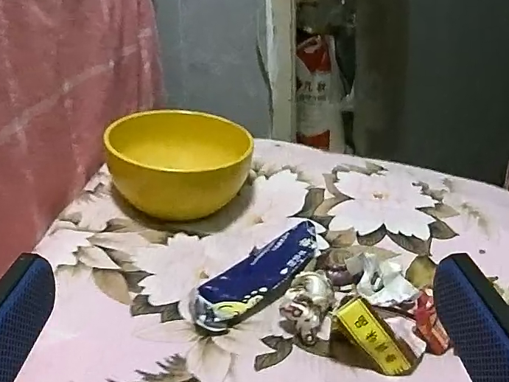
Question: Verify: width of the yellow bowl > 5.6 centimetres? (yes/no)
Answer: Yes

